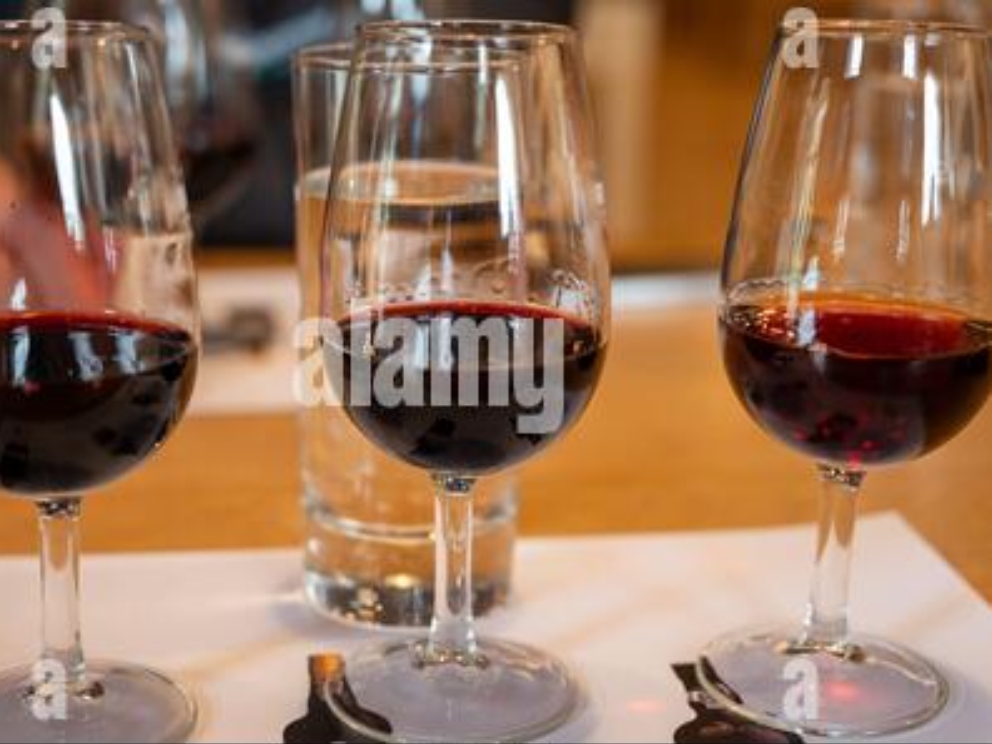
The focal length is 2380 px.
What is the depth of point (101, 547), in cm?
61.7
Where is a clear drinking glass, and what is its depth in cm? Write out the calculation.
Location: (462, 324)
Edges: (457, 740), (467, 23)
Apparent size = √((467 - 457)² + (740 - 23)²) = 717 px
Actual size ≈ 15.6 cm
Depth = focal length · actual size / apparent size = 2380 · 15.6 / 717 = 51.8 cm
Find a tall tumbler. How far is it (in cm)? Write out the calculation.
Location: (339, 459)
Edges: (299, 53), (404, 625)
Apparent size = √((404 - 299)² + (625 - 53)²) = 582 px
Actual size ≈ 14.5 cm
Depth = focal length · actual size / apparent size = 2380 · 14.5 / 582 = 59.3 cm
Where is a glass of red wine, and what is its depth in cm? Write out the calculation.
Location: (46, 319)
Edges: (26, 23), (71, 740)
Apparent size = √((71 - 26)² + (740 - 23)²) = 718 px
Actual size ≈ 15.3 cm
Depth = focal length · actual size / apparent size = 2380 · 15.3 / 718 = 50.7 cm
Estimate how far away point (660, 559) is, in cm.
60.9
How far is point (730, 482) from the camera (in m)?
0.670
